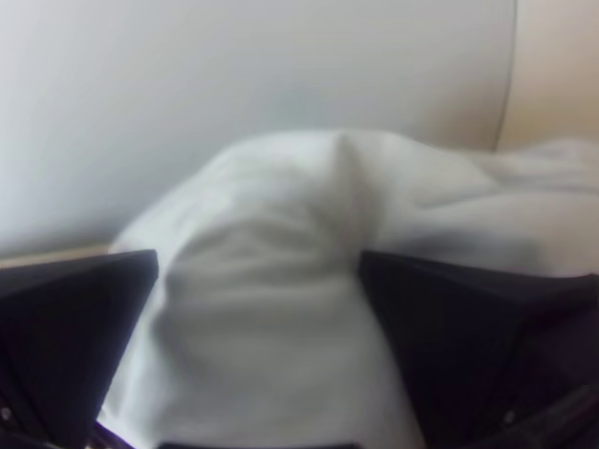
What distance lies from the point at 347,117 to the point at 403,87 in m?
0.098

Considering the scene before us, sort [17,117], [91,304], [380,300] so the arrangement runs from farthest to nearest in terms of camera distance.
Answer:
[17,117] > [380,300] > [91,304]

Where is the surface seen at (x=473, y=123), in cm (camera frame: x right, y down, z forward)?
(32.0, -16.8, 51.5)

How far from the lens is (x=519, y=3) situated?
358 millimetres

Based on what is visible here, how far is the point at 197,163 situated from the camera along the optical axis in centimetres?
45.4

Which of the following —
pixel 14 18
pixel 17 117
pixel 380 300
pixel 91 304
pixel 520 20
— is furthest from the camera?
pixel 520 20

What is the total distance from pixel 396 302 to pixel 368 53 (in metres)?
0.391

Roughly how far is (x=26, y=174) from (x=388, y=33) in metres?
0.589

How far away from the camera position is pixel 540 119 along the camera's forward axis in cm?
46.4

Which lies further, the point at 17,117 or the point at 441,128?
the point at 441,128

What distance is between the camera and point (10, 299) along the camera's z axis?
3.9 cm

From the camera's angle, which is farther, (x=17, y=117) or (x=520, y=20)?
(x=520, y=20)

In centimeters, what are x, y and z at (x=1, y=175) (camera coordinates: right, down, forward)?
(-49.1, -6.1, 37.3)

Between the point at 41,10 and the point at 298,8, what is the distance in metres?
0.321

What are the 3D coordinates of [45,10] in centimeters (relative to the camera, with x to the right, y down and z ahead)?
(-29.7, -24.3, 23.6)

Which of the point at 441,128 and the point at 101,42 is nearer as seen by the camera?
the point at 101,42

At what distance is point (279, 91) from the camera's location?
0.400 m

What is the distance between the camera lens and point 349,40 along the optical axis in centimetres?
36.9

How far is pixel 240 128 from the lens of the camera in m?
0.428

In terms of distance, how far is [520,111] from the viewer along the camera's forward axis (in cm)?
49.2

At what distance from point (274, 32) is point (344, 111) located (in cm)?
15.3

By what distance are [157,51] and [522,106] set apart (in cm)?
61.6

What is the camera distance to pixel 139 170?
437mm
